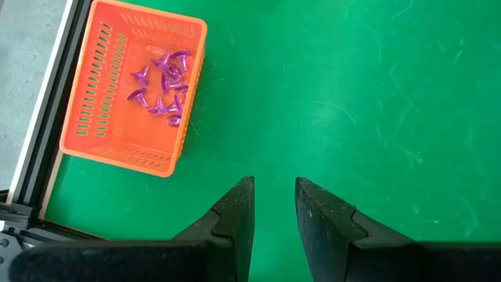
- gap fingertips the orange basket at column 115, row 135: 250 millimeters
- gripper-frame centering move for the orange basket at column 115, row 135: left by 169 millimeters and down by 35 millimeters
